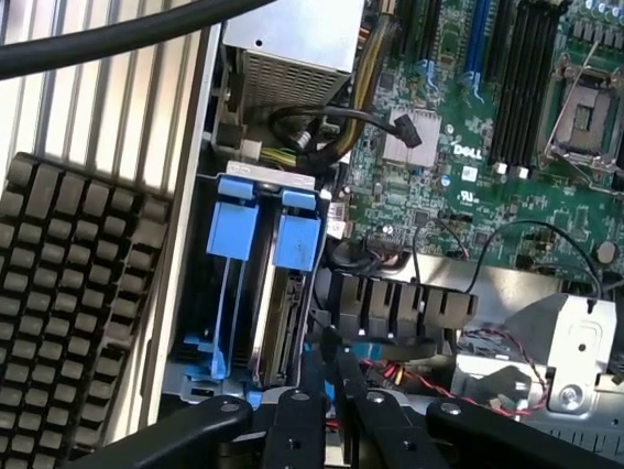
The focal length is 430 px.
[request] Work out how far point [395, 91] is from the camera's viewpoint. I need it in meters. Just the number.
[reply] 0.366
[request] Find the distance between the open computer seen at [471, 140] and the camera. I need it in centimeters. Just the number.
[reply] 38.1
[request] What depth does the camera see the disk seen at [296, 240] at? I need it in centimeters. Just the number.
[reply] 22.0
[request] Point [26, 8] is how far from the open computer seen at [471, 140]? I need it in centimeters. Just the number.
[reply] 37.7
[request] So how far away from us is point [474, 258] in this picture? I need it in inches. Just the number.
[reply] 15.3
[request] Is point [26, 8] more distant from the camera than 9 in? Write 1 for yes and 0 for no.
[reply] 1
